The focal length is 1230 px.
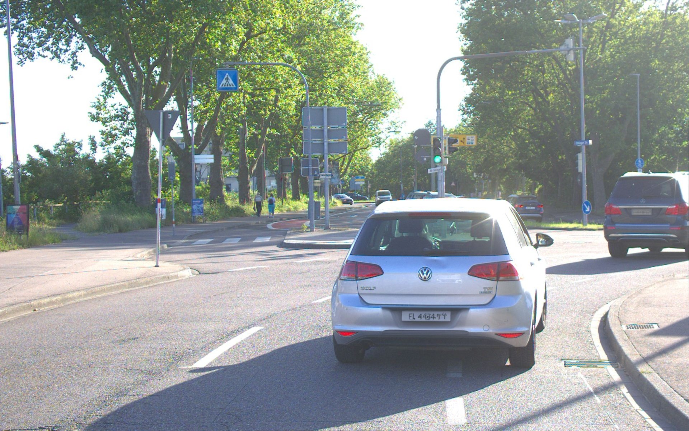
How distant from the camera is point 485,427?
318 inches

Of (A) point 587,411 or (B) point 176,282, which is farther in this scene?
(B) point 176,282

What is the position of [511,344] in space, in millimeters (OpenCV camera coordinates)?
(1340, 1044, 9701)

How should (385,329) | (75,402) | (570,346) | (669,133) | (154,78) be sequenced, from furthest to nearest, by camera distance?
1. (669,133)
2. (154,78)
3. (570,346)
4. (385,329)
5. (75,402)

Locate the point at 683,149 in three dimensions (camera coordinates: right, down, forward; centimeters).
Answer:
(2159, -389, 7789)

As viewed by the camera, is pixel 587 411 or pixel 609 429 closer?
pixel 609 429

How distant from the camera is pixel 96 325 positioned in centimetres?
1477

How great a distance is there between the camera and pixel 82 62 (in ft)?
239

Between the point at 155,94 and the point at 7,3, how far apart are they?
28.8 feet

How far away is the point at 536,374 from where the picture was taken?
1000cm

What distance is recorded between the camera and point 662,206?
25045 mm

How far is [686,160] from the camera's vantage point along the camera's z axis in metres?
78.9

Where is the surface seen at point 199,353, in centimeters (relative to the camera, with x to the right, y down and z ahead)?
(-136, 136, 1178)

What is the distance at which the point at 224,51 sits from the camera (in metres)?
58.8

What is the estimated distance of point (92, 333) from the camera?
13612 millimetres

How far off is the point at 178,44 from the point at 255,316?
4535 centimetres

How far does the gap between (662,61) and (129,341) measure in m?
66.8

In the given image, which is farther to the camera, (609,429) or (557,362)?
(557,362)

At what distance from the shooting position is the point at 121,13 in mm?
50560

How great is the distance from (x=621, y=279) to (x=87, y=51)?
55979mm

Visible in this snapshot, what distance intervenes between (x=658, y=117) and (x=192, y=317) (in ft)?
224

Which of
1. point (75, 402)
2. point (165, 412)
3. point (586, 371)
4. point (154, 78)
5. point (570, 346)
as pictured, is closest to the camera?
point (165, 412)

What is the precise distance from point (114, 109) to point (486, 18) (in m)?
27.5
